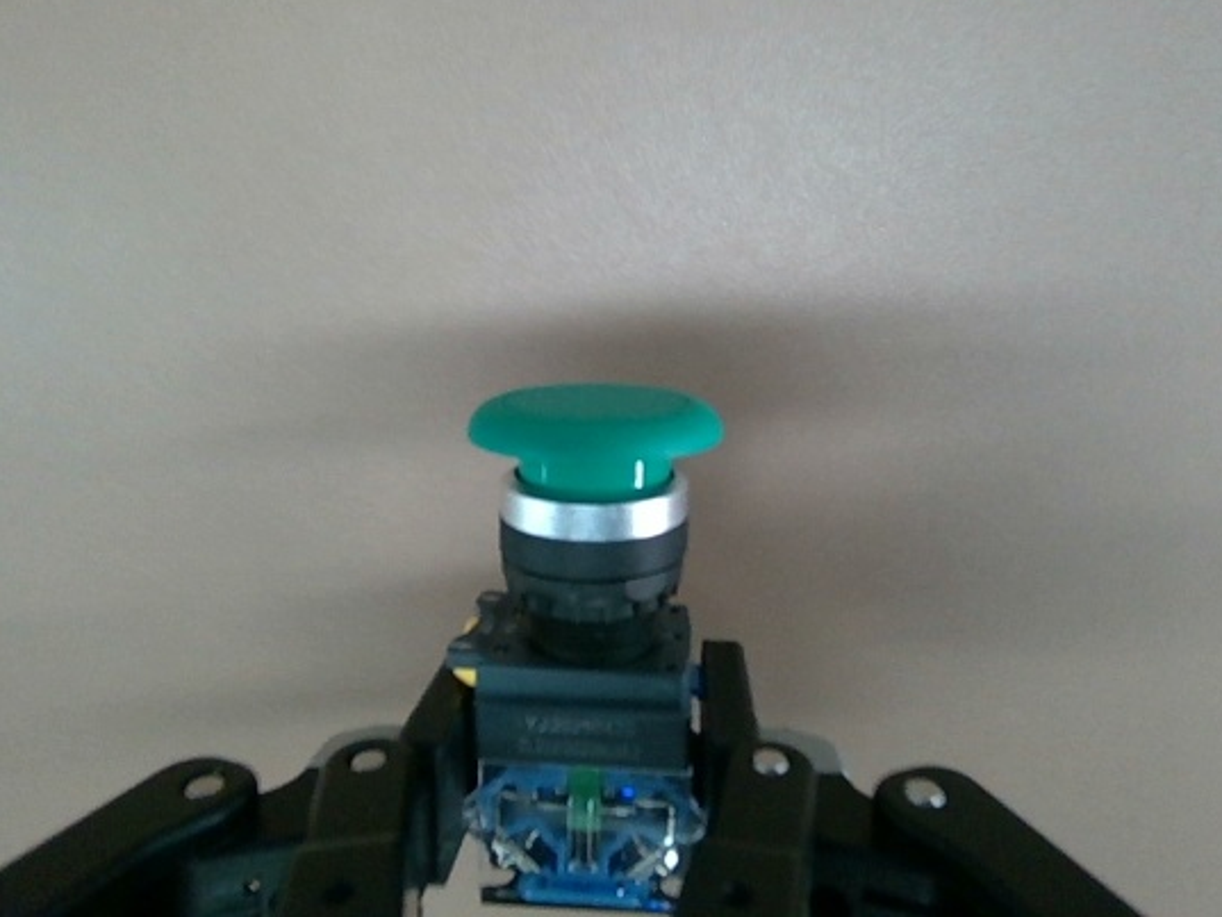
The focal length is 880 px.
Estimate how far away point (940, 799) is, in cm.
10.6
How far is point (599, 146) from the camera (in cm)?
22.1
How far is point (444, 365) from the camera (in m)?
0.231
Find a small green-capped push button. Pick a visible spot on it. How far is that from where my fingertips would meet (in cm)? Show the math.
Where the fingertips would meet: at (600, 695), depth: about 16.4 cm
Small green-capped push button: at (590, 440), depth: about 13.0 cm
Forward = object depth - fingertip depth = 13.0 - 16.4 = -3.4 cm
Right of the fingertips: about 0.1 cm
Down from the fingertips: about -5.0 cm
Total distance = sqrt(forward^2 + right^2 + down^2) = sqrt((-3.4)^2 + 0.1^2 + (-5.0)^2) = 6.0 cm
